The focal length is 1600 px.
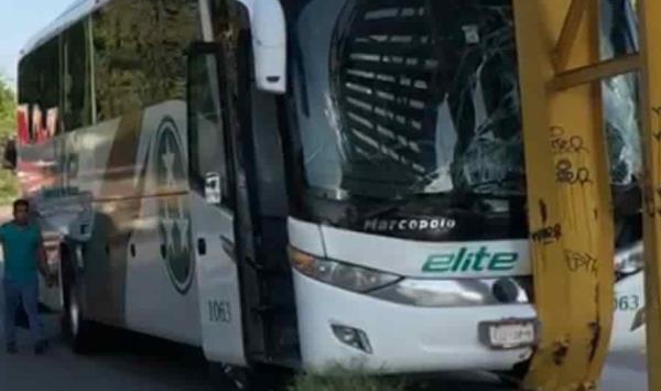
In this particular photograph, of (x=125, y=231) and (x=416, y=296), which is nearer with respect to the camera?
(x=416, y=296)

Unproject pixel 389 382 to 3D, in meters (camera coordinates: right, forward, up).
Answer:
(0.39, 10.63, -1.24)

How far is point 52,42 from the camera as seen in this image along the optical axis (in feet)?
63.4

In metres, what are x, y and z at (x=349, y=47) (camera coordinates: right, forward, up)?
(0.12, 10.28, 0.95)

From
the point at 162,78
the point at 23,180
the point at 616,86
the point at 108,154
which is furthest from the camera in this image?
the point at 23,180

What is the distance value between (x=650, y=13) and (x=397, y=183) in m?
2.21

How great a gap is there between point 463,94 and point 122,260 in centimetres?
589

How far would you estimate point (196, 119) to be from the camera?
1174 cm

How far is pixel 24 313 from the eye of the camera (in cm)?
1926

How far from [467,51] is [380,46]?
1.89ft

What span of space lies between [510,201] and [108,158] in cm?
644

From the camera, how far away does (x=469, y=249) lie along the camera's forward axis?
1002cm

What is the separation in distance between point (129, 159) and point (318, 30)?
486 centimetres

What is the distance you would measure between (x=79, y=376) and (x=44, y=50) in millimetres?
5499

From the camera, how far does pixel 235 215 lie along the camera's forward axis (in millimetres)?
10856

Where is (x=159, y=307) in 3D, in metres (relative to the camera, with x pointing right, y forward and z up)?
(-1.48, 13.85, -0.97)

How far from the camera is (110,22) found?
15.6m

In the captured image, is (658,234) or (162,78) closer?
(658,234)

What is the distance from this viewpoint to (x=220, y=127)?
11035 millimetres

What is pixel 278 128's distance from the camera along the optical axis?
1040 centimetres

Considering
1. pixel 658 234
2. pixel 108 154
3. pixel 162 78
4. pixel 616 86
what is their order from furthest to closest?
pixel 108 154
pixel 162 78
pixel 616 86
pixel 658 234

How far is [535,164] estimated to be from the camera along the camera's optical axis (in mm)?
9876

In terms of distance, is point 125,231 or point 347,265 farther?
point 125,231
